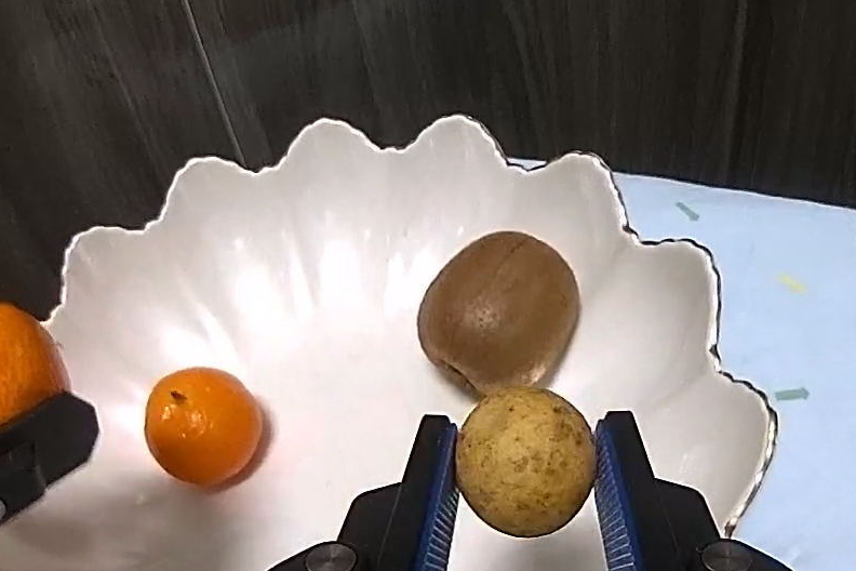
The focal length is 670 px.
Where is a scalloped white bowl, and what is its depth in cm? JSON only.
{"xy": [289, 277], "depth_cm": 28.8}
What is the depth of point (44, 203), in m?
0.396
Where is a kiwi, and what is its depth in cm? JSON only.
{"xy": [499, 311], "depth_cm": 23.0}
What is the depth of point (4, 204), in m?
0.380
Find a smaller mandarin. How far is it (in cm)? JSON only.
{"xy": [204, 419], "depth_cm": 21.6}
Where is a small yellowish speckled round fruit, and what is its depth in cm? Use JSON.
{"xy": [523, 452], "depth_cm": 10.6}
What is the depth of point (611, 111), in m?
0.563
